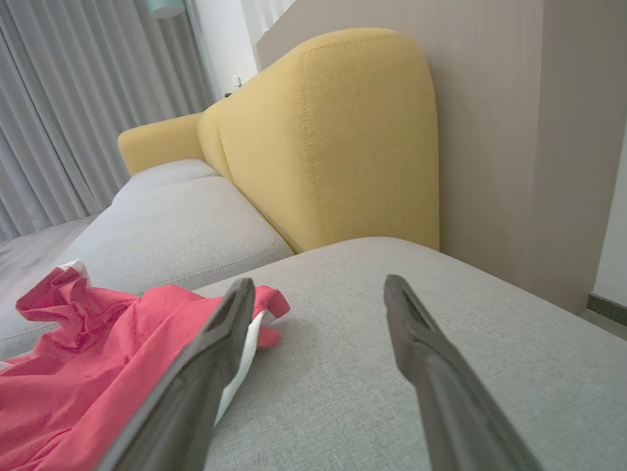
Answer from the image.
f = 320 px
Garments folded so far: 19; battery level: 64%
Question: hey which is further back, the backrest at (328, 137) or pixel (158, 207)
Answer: pixel (158, 207)

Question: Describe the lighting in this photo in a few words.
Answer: Bright, soft indoor light

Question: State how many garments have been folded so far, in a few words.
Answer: 19 garments

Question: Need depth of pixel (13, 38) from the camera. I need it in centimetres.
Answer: 267.2 centimeters

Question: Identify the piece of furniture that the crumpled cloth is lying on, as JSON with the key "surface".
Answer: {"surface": "sofa"}

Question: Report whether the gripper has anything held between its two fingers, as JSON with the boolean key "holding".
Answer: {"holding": false}

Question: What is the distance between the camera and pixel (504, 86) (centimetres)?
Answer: 53.1 centimeters

